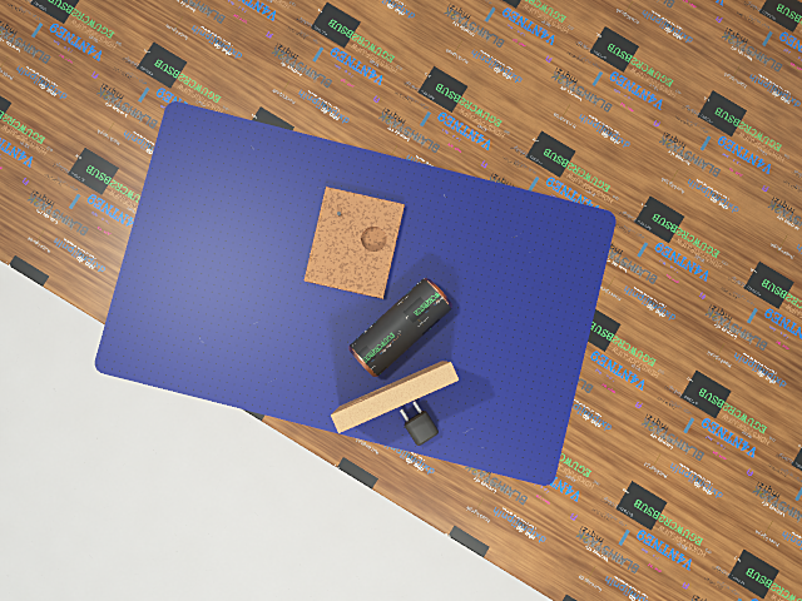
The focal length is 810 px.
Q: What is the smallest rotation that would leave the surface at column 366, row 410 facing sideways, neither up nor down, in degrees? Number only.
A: 90
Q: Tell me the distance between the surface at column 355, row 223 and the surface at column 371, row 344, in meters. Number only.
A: 0.162
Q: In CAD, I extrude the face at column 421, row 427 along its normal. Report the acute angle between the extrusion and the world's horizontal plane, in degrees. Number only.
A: 89
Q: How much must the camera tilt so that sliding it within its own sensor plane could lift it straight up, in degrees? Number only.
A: 86
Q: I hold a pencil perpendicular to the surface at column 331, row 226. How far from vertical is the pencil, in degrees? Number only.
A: 0
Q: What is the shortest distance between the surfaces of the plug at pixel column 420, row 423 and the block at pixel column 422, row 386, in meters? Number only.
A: 0.010
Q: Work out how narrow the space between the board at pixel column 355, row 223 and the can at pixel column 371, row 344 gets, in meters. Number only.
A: 0.018
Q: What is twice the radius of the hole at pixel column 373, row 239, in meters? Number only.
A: 0.033
